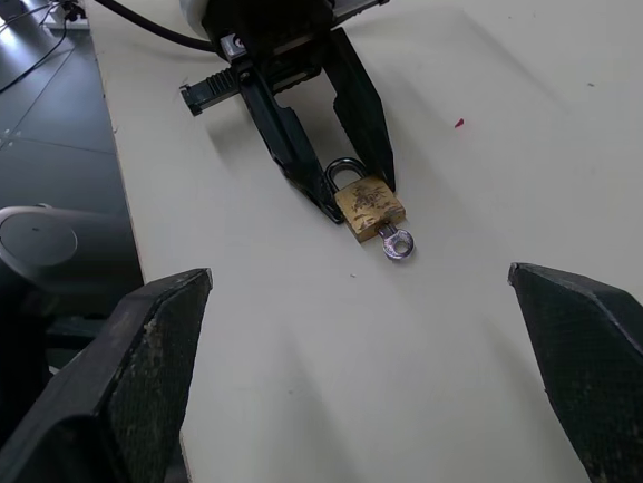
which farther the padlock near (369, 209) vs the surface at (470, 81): the surface at (470, 81)
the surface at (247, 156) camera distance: 0.219 m
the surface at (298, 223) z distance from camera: 0.201 m
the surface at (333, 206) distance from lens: 0.198 m
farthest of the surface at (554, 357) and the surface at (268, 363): the surface at (268, 363)
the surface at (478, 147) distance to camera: 0.213 m
